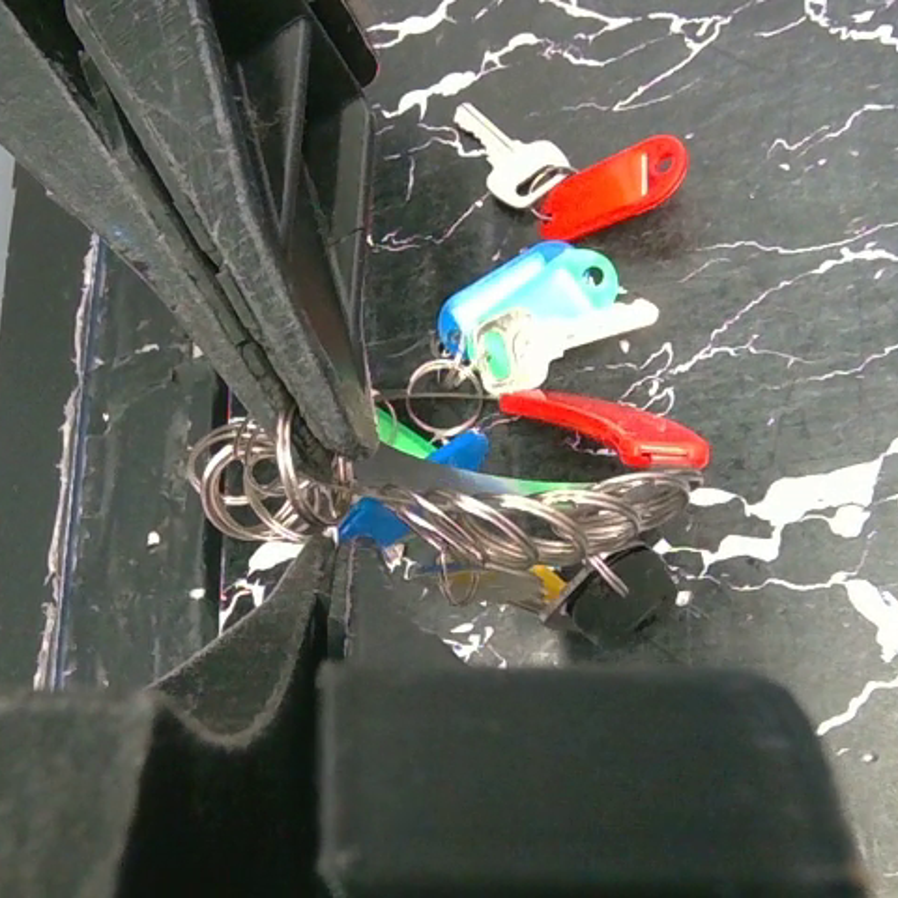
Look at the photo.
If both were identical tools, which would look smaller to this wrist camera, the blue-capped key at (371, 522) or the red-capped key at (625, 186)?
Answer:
The red-capped key.
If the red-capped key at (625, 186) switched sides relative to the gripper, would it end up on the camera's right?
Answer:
No.
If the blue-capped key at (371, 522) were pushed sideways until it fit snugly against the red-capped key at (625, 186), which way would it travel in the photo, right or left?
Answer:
Right.
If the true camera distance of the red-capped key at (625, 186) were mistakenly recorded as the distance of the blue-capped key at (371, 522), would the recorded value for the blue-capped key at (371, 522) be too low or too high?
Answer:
Too high.
